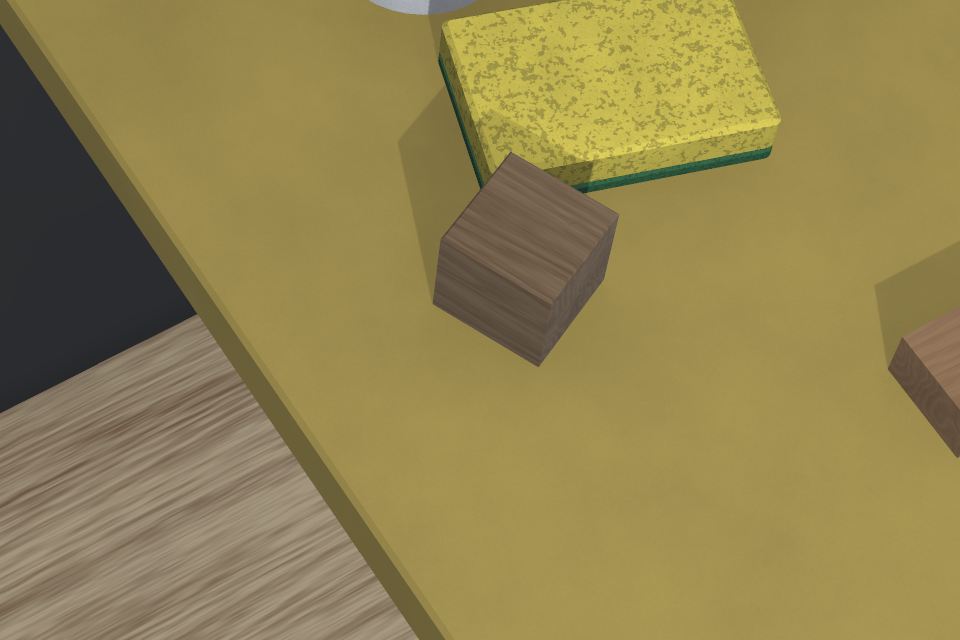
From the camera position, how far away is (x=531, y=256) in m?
0.81

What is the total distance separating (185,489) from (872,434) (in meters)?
0.78

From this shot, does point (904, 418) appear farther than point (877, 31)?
No

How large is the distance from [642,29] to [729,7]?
35 millimetres

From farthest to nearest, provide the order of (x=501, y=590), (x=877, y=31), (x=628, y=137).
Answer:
(x=877, y=31), (x=628, y=137), (x=501, y=590)

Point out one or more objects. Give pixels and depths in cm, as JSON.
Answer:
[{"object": "cube", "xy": [524, 258], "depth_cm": 80.7}]

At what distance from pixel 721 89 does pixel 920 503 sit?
16.6 cm

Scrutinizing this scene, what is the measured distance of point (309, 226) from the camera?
85.9 centimetres

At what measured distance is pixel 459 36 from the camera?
0.88 m

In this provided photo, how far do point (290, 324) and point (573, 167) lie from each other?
11.5 cm

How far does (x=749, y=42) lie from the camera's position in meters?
0.89

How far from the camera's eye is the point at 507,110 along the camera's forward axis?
2.828 ft

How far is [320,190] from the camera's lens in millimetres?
867

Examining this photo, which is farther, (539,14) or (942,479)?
(539,14)

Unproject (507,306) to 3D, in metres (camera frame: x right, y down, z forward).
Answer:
(0.009, -0.005, 0.817)

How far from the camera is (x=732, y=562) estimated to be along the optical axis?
805 millimetres

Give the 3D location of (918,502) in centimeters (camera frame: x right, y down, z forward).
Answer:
(14.9, 6.2, 82.2)

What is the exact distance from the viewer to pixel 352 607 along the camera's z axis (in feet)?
4.96
